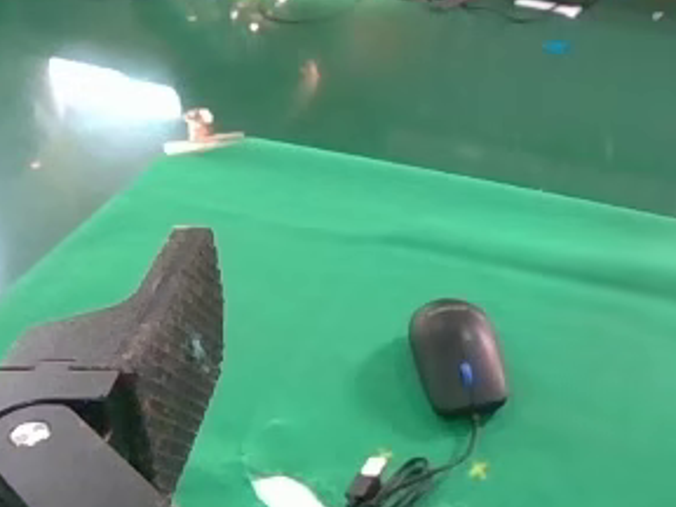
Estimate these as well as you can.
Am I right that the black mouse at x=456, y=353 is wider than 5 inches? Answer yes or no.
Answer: no
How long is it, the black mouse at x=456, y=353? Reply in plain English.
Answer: It comes to about 3.5 inches.
